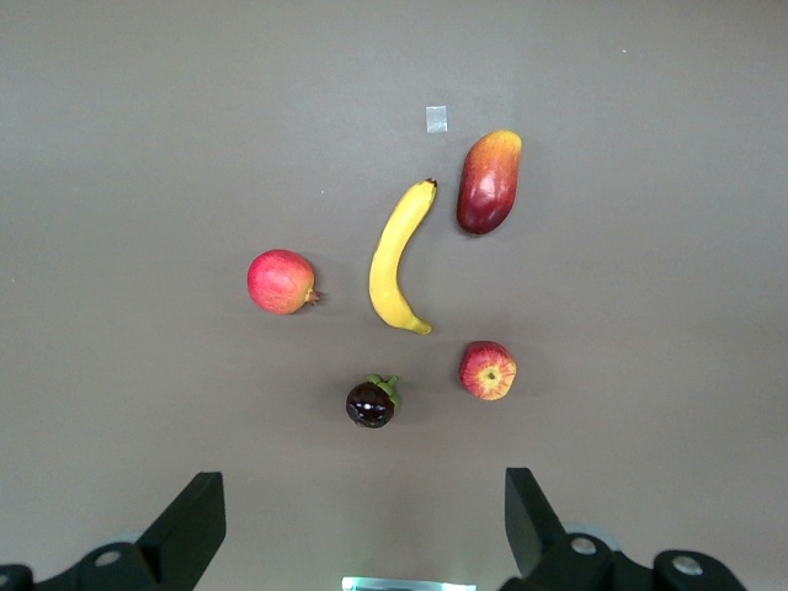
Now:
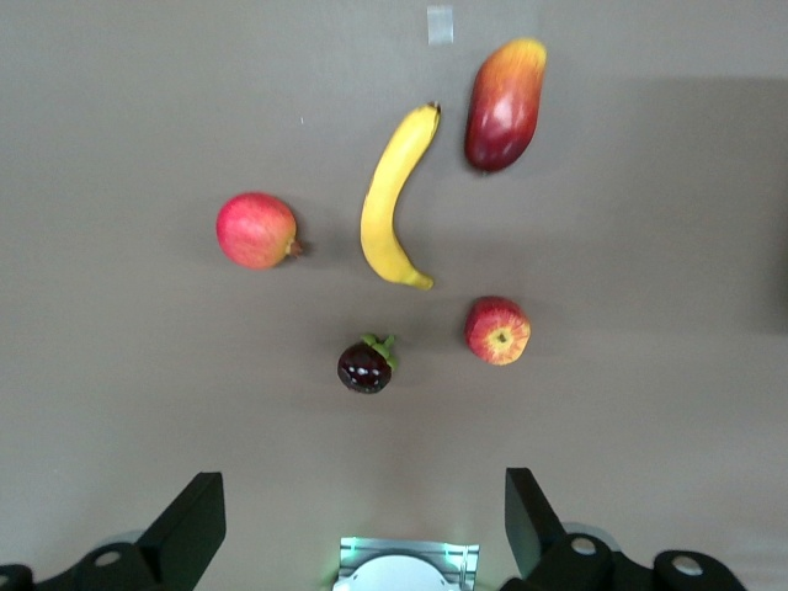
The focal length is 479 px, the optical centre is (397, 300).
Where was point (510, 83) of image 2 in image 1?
[492, 163]
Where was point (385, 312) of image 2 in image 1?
[389, 355]
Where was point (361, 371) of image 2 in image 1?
[367, 406]
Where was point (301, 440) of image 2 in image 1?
[309, 476]
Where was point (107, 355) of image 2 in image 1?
[138, 392]
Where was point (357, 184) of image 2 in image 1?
[367, 243]
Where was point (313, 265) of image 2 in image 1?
[327, 312]
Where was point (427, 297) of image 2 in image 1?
[426, 341]
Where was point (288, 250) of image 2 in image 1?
[307, 298]
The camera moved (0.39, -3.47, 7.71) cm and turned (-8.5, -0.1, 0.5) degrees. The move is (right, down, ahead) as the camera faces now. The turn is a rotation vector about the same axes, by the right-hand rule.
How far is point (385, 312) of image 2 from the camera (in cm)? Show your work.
Same point in image 1: (389, 355)
Lens distortion: small
Without the rotation = (389, 355) rotated by (8.5, 0.1, -0.5) degrees = (390, 284)
Shift in y = 284 - 312 = -28 px
Pixels from centre = 284 - 300 = -16 px
Depth = (focal length * move down - pixels from centre * move ahead) / shift = (479 * (-3.47) - (-16) * 7.71) / (-28) = (-1662.13 - (-123.36)) / (-28) = -1538.77 / (-28) = 55.0 cm
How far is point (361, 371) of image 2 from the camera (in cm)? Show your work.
Same point in image 1: (367, 406)
Lens distortion: small
Without the rotation = (367, 406) rotated by (8.5, 0.1, -0.5) degrees = (369, 334)
Shift in y = 334 - 371 = -37 px
Pixels from centre = 334 - 300 = 34 px
Depth = (focal length * move down - pixels from centre * move ahead) / shift = (479 * (-3.47) - 34 * 7.71) / (-37) = (-1662.13 - 262.14) / (-37) = -1924.27 / (-37) = 52.0 cm
